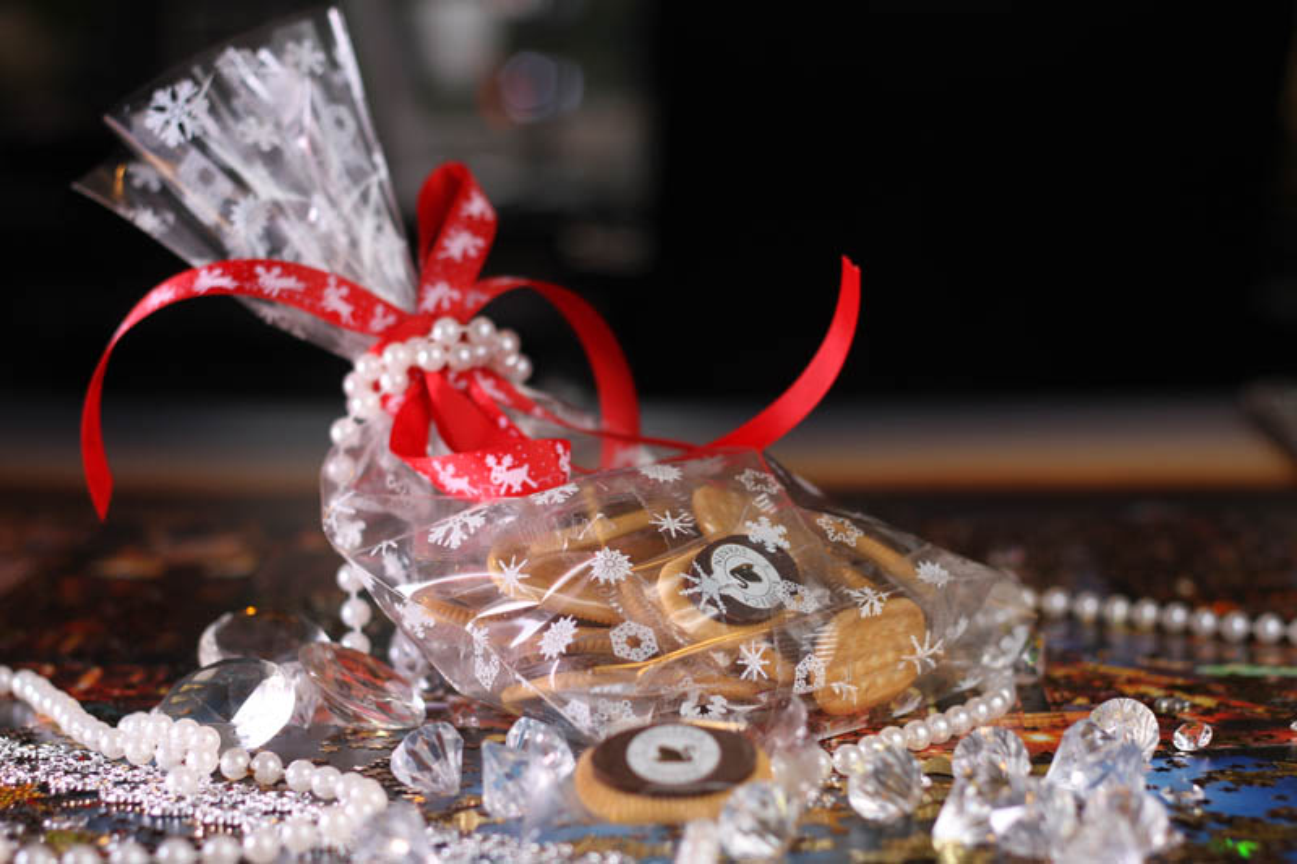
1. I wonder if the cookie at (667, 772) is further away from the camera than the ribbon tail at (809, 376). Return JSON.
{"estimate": false}
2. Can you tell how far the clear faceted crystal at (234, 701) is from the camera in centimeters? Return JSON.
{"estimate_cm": 50.5}
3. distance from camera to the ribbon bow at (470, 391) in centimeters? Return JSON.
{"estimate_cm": 59.5}
